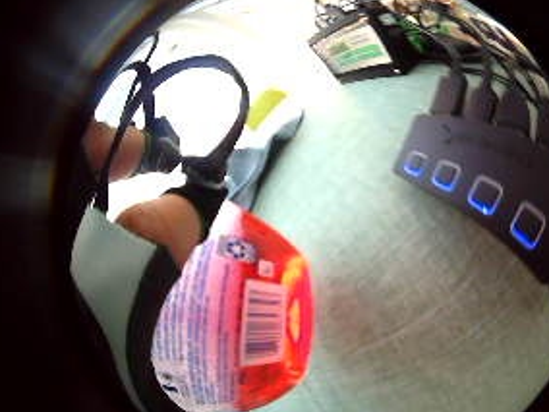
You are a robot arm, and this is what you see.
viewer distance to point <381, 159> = 0.093 m
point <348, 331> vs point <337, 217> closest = Point <348, 331>
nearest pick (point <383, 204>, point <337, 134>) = Point <383, 204>
